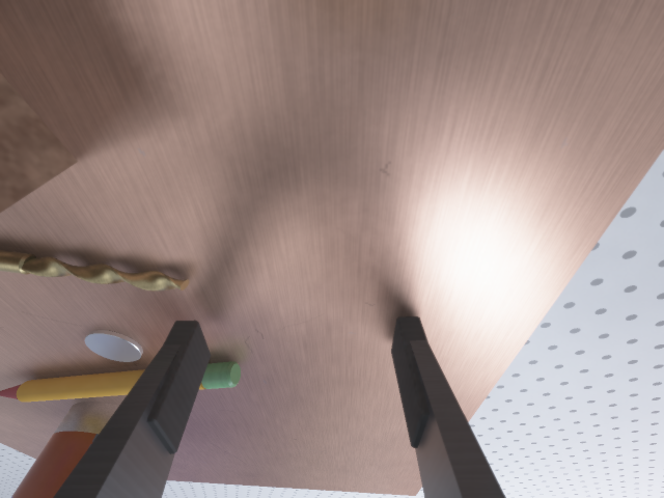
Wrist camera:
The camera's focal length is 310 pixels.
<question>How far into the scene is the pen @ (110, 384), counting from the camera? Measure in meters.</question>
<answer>Around 0.138 m</answer>
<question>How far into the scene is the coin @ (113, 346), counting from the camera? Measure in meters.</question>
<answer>Around 0.126 m</answer>
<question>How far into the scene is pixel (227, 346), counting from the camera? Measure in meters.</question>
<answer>Around 0.125 m</answer>
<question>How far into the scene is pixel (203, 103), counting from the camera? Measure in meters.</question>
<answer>Around 0.063 m</answer>
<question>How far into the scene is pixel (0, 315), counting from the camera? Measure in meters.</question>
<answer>Around 0.120 m</answer>
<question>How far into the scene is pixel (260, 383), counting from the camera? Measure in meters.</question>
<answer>Around 0.146 m</answer>
